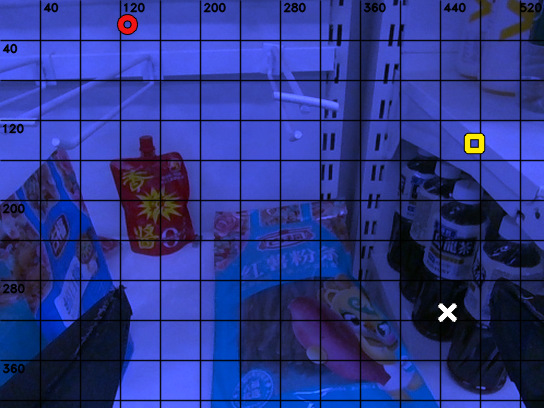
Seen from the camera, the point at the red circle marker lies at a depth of 534 mm.
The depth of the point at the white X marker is 540 mm.
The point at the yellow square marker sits 374 mm from the camera.
